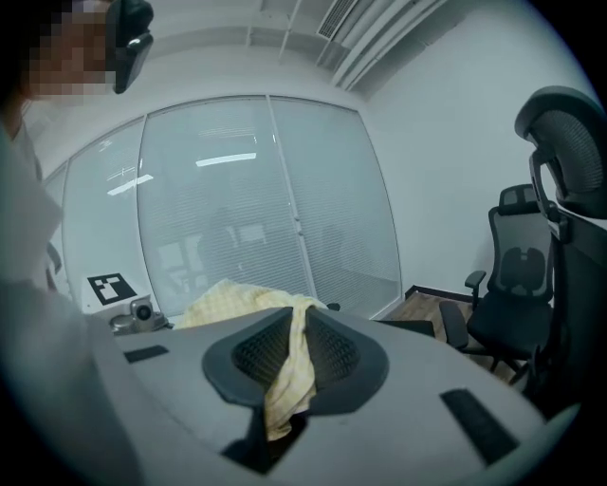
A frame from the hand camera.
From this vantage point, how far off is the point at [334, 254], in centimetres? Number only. 112.7
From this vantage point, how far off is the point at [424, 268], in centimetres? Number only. 125.1
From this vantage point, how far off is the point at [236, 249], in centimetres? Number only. 88.1
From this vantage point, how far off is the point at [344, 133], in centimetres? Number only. 123.9
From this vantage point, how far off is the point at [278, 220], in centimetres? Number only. 98.4
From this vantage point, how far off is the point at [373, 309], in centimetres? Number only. 127.5
